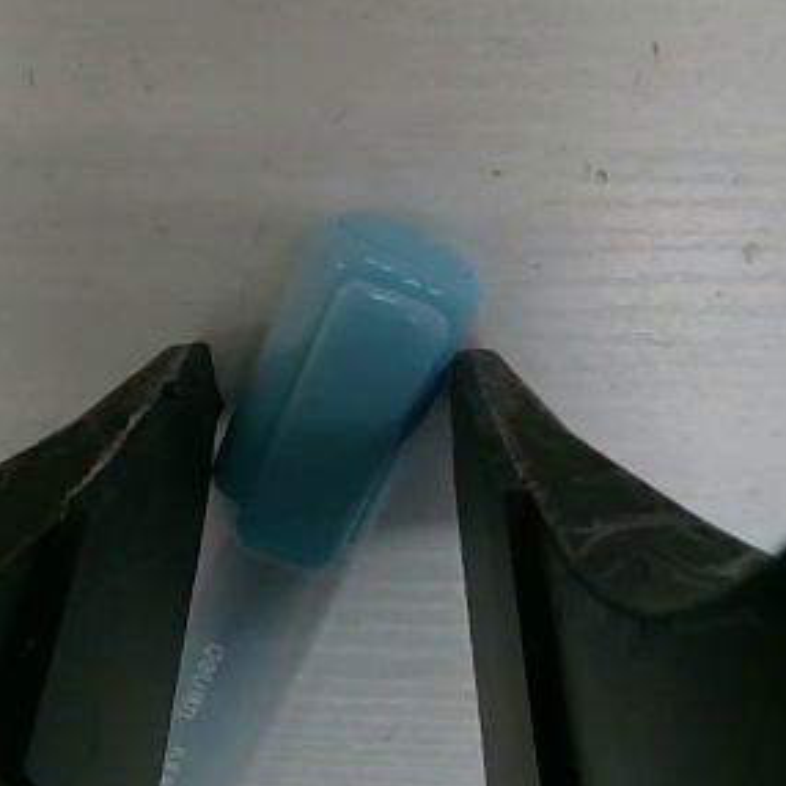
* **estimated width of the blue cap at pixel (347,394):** 23mm
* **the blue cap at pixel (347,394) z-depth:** 140mm
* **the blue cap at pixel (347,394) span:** 50mm
